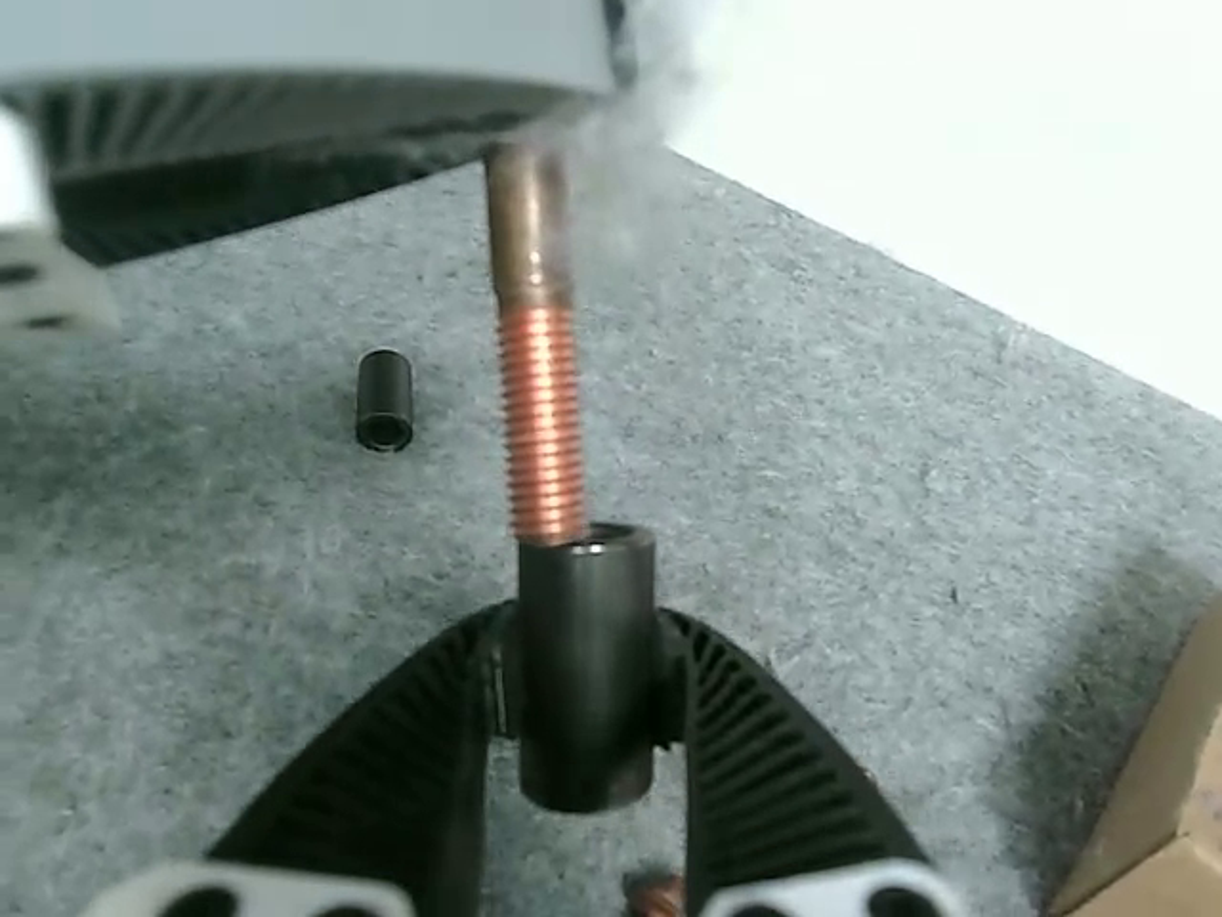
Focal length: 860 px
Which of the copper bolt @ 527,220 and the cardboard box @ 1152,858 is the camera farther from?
the cardboard box
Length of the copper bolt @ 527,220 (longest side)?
2.0 inches
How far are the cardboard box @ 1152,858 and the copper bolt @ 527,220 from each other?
6.9 inches
